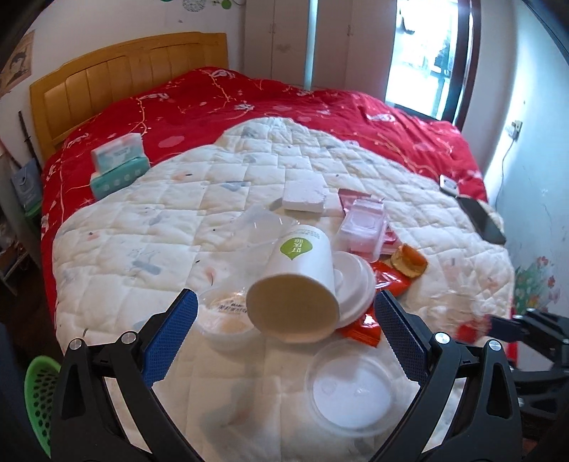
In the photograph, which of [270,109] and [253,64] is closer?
[270,109]

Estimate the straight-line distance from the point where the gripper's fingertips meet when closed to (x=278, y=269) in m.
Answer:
0.012

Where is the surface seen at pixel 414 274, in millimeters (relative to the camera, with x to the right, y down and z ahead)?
(149, 52, 219)

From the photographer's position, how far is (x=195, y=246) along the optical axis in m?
0.270

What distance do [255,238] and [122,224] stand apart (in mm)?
219

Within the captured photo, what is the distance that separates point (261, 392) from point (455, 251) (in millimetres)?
301

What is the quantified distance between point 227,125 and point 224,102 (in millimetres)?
533

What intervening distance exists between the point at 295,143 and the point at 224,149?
0.637 ft

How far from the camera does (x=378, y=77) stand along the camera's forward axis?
1.322 m

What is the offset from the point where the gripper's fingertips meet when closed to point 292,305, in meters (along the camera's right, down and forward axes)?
(0.004, 0.016, 0.010)

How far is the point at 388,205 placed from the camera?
14.18 inches

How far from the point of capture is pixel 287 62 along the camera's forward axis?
1613 mm

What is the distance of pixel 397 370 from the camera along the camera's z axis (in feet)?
0.517

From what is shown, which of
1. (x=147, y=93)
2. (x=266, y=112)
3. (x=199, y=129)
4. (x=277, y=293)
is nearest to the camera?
(x=277, y=293)

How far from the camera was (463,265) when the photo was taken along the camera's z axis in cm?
23.3

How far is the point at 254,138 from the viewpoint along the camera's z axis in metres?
0.556

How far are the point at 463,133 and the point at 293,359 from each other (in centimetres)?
217.5

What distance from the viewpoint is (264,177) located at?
1.314 feet

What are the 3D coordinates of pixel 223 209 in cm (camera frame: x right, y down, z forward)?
(-9.6, -3.1, 32.9)

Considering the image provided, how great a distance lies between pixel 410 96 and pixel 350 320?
2440mm

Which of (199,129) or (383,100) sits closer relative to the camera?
(199,129)

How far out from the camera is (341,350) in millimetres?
178

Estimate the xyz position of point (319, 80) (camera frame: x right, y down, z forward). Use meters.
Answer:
(0.296, -1.338, 1.625)

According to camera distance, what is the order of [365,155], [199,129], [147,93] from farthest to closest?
1. [147,93]
2. [199,129]
3. [365,155]

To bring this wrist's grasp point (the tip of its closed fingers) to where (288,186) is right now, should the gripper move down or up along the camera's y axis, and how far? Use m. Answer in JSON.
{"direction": "up", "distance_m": 0.100}

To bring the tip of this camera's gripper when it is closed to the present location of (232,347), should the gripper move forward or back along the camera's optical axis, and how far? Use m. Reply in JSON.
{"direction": "forward", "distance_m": 0.044}

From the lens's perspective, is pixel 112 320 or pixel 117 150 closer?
pixel 112 320
